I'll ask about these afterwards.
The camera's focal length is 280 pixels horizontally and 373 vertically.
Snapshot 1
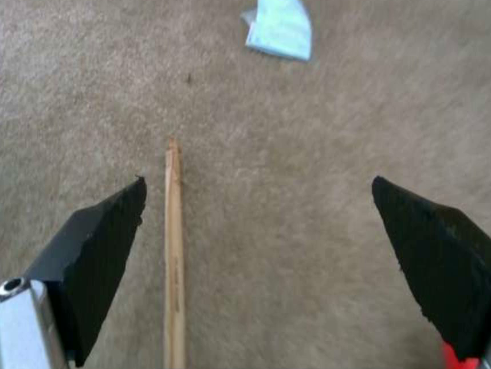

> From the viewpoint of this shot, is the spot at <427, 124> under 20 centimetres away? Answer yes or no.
No
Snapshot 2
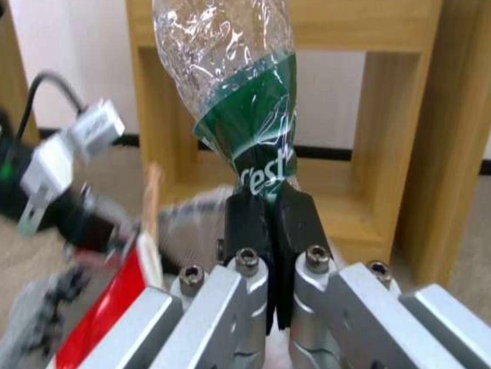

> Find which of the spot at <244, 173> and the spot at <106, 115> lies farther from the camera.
The spot at <106, 115>
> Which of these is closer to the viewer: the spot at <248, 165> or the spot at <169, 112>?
The spot at <248, 165>
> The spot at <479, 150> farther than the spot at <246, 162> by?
38.6 centimetres
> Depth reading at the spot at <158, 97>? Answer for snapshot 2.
65.2 centimetres
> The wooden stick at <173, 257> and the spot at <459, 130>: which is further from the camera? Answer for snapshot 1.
The spot at <459, 130>
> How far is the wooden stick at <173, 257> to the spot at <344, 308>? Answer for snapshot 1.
16.5 centimetres
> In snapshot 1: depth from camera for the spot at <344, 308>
25.6 centimetres
